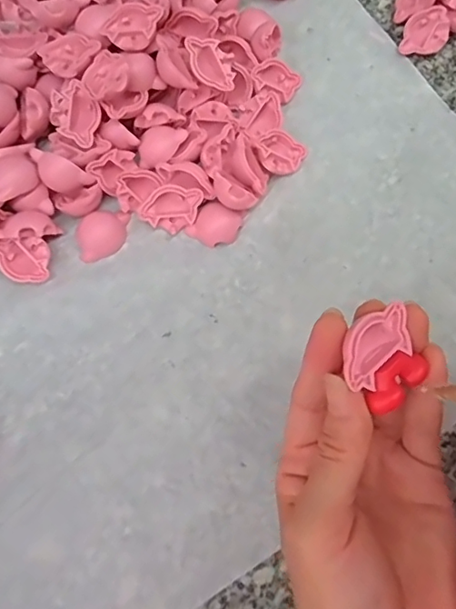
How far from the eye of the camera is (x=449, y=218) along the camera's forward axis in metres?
0.314

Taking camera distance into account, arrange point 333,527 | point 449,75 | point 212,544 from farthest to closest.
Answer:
point 449,75, point 212,544, point 333,527

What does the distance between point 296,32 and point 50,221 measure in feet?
0.687

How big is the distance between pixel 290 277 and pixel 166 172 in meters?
0.098

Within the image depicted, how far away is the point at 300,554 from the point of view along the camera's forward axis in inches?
7.80

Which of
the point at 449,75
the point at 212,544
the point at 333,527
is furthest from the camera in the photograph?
the point at 449,75

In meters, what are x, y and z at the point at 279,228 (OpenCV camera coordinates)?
(0.032, -0.048, 0.318)

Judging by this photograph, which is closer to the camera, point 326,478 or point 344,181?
point 326,478

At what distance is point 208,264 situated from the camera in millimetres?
319

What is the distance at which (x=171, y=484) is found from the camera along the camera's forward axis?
0.300m

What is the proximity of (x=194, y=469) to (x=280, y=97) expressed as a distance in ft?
0.752

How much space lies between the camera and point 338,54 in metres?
0.335

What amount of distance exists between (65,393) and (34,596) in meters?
0.098

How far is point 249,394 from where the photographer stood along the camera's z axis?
0.304 meters

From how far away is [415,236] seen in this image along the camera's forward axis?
0.313 metres

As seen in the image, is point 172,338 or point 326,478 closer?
point 326,478

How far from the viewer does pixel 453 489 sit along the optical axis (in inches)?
11.38

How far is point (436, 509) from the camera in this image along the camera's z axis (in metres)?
0.216

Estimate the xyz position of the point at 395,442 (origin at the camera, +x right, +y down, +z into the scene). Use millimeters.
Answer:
(72, 57, 230)

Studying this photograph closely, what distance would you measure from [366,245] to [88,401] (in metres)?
0.184

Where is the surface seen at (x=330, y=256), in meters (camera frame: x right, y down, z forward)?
(0.062, -0.030, 0.313)

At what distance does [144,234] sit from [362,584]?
0.707 ft

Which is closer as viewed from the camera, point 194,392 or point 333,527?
point 333,527
